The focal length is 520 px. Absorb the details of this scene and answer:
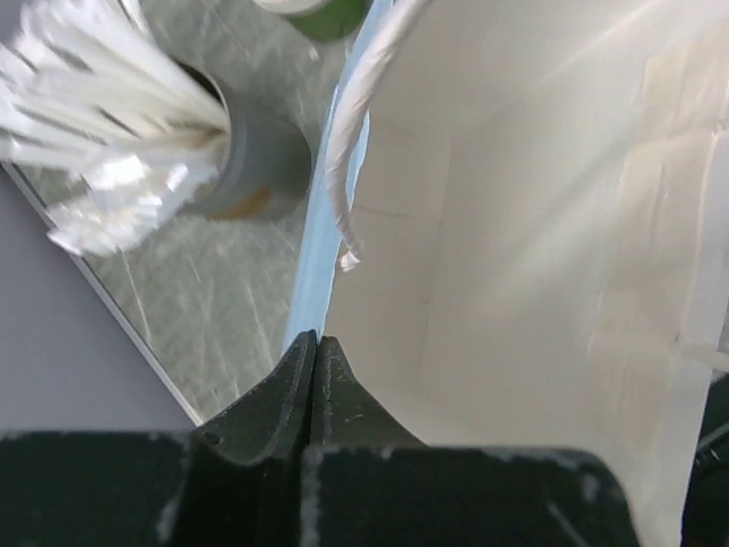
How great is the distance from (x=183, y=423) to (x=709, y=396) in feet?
1.584

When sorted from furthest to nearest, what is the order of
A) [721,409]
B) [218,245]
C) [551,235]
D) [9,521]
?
1. [218,245]
2. [721,409]
3. [551,235]
4. [9,521]

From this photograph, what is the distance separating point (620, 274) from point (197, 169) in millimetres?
243

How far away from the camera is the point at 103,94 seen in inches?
12.92

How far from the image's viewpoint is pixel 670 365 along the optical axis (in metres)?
0.174

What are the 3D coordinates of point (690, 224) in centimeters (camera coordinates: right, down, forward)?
(11.1, -1.7, 18.1)

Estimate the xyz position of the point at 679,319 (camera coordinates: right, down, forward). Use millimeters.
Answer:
(106, 16, 177)

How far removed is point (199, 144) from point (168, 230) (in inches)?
7.38

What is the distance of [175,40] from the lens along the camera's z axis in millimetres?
514

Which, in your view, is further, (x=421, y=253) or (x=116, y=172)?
(x=421, y=253)

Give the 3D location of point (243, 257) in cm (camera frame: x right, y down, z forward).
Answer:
(-11.9, -1.5, 50.4)

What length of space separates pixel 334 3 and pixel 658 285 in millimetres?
317

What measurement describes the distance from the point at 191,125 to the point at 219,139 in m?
0.028

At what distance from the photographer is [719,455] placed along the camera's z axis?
413 mm

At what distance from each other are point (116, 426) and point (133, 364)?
82 mm

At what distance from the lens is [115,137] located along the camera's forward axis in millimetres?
356

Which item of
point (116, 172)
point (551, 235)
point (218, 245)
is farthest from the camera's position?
point (218, 245)

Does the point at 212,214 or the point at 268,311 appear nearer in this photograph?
the point at 212,214

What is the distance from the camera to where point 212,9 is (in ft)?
1.650

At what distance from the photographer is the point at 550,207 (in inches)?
10.19

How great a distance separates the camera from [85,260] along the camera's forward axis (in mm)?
553

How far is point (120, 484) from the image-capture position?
0.102 feet

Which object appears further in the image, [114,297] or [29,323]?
[114,297]
